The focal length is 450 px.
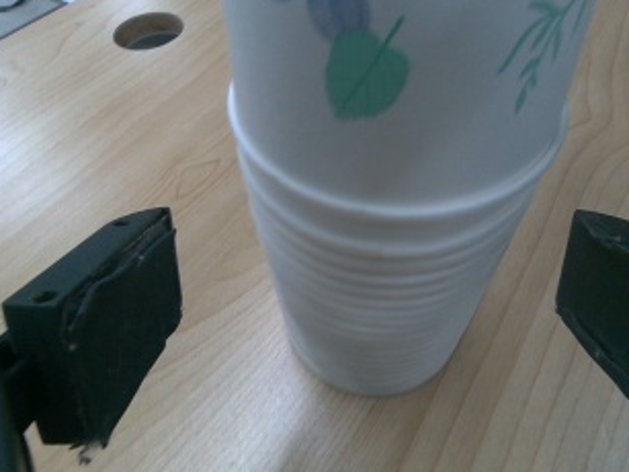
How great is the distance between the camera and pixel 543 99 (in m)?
0.072

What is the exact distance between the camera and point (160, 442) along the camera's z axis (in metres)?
0.161

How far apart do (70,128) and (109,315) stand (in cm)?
22.8

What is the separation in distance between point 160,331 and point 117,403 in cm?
1.7

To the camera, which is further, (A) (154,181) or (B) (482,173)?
(A) (154,181)

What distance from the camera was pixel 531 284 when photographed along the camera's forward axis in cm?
18.6

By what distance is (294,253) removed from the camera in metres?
0.099

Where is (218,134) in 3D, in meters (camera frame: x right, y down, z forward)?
(-0.054, -0.057, 0.253)

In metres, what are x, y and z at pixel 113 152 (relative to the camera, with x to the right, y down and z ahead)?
(-0.109, -0.045, 0.250)

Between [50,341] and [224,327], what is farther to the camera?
[224,327]

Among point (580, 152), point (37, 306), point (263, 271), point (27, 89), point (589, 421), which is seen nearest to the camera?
point (37, 306)

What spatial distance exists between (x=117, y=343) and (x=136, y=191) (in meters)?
0.168

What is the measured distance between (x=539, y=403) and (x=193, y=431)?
0.127 meters

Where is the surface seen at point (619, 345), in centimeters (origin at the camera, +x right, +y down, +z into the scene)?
(5.5, 2.0, 7.7)

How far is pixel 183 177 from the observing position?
236mm

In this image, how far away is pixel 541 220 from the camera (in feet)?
0.671

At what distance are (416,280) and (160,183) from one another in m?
0.176

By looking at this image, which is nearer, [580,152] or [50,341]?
[50,341]

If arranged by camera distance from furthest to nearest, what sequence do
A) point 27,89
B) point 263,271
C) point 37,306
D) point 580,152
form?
point 27,89
point 580,152
point 263,271
point 37,306

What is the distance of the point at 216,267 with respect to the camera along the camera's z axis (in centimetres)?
20.2

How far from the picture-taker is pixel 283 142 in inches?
3.07

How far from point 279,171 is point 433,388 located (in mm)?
118

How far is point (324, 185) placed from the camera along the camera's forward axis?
0.260ft
